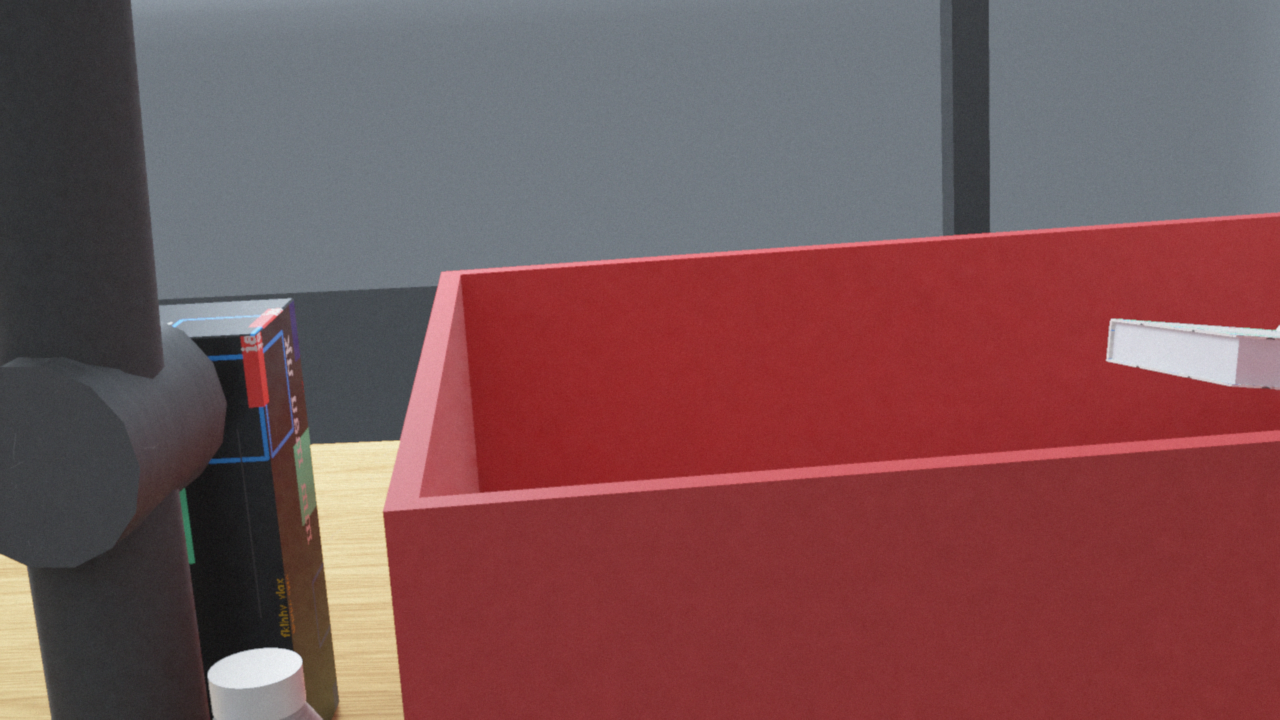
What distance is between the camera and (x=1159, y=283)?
0.920 meters

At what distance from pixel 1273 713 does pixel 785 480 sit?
0.625 ft

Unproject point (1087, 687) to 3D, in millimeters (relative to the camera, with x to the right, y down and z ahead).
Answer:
(150, 110, 545)

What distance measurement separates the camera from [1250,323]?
92.9 centimetres

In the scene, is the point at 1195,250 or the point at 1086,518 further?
the point at 1195,250

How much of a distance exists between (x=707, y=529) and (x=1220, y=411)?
0.525 metres

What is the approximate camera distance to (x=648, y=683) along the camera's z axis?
0.533 metres

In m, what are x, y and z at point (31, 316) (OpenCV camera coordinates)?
(-0.210, -0.015, 0.561)

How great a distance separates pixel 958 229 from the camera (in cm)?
274.4

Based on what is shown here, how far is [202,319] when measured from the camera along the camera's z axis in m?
0.686

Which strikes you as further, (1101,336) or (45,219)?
(1101,336)

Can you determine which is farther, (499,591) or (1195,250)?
(1195,250)

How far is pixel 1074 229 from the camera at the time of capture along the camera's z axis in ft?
2.993

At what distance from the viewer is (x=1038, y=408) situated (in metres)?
0.932

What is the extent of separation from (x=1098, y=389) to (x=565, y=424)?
0.306 metres

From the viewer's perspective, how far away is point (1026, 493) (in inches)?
20.73

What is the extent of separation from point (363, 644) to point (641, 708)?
1.087ft

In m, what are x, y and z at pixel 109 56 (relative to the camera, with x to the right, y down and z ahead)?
(-0.181, -0.103, 0.553)

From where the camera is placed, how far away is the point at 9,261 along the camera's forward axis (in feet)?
1.830

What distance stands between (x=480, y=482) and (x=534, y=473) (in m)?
0.031

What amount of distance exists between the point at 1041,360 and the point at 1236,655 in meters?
0.393
